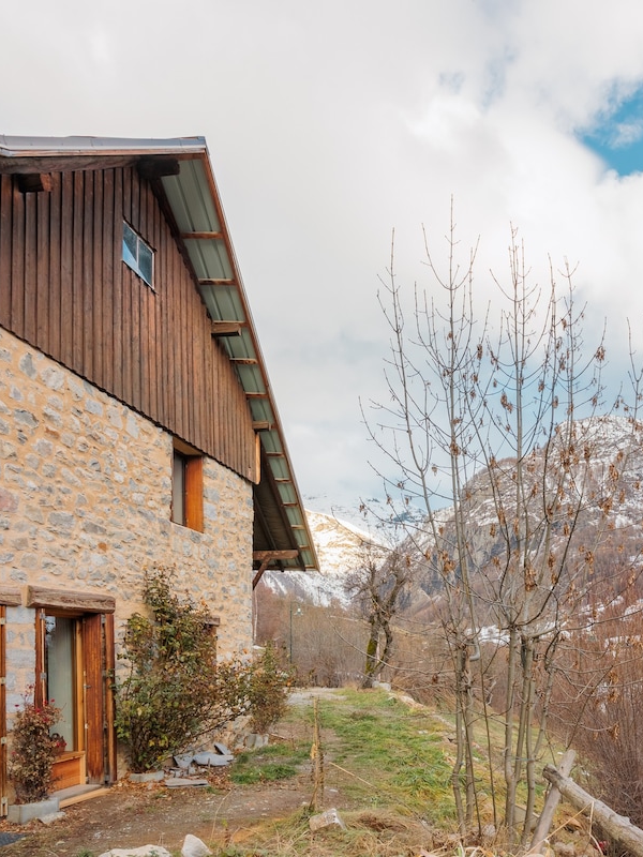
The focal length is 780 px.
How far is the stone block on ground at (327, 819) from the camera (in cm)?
649.2
